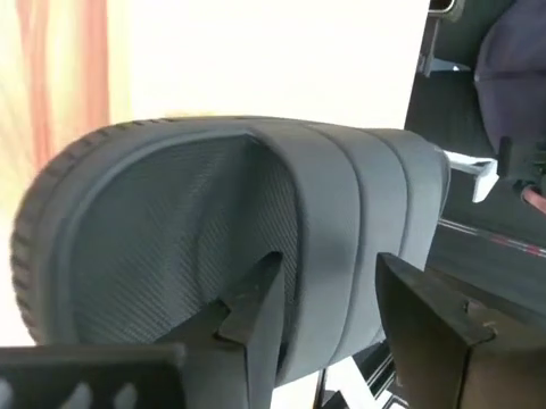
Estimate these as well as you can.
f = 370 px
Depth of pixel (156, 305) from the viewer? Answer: 10 centimeters
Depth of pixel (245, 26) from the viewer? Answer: 13 centimeters
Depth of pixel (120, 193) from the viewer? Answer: 9 centimeters
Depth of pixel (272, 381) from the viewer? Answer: 9 centimeters
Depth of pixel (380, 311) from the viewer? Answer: 10 centimeters
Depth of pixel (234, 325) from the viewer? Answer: 6 centimeters
